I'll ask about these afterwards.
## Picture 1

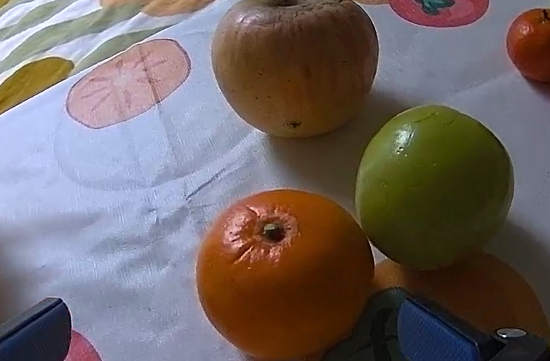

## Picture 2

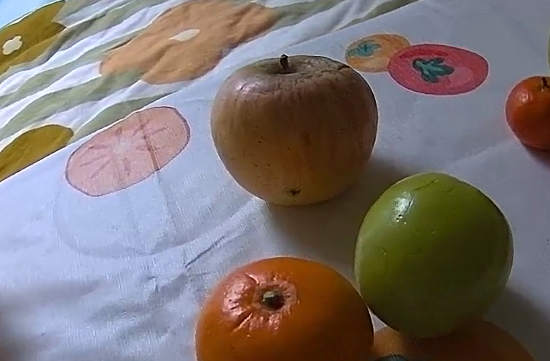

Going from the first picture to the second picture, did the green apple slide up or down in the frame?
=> down
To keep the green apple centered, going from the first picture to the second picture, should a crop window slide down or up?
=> down
